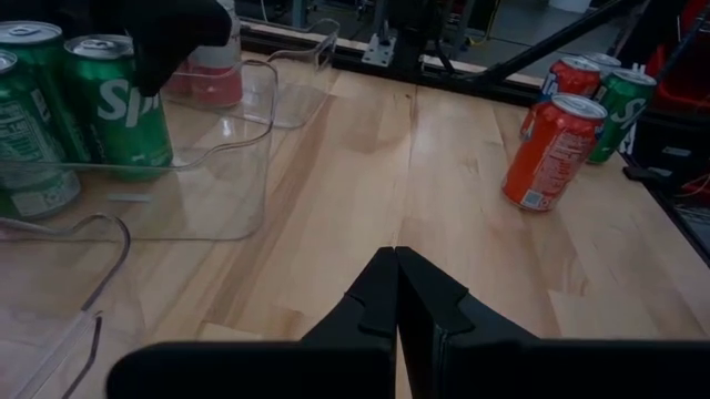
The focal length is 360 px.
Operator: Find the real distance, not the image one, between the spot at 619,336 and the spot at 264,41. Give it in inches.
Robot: 27.3 inches.
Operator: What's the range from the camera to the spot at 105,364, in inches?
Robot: 9.0 inches.
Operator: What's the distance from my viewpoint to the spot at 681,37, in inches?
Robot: 51.4 inches.
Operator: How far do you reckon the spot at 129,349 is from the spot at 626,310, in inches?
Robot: 16.0 inches.
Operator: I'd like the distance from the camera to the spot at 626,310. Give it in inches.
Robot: 12.7 inches.
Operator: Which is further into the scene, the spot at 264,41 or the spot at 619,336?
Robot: The spot at 264,41.
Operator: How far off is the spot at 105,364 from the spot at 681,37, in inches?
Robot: 73.6 inches.
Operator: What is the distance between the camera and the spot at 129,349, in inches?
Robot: 9.3 inches.
